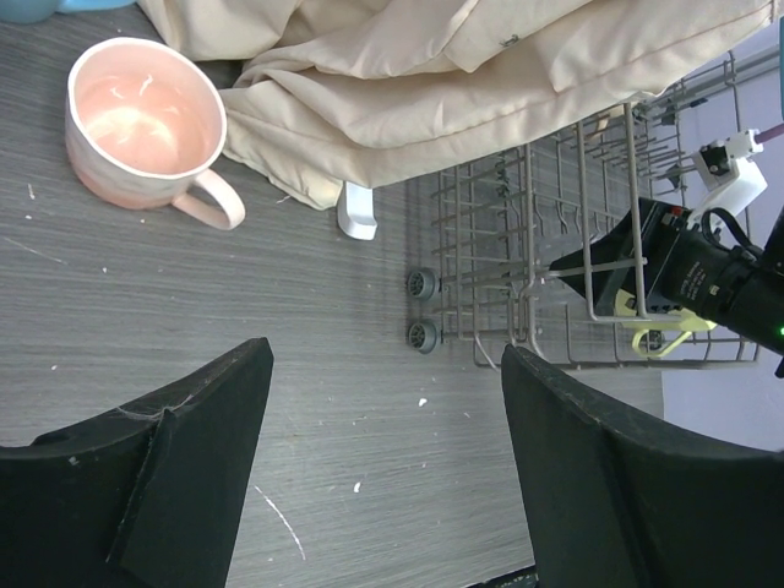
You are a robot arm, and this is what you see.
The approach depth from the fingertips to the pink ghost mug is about 0.25 metres.
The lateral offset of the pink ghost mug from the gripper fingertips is 0.18 metres to the left.
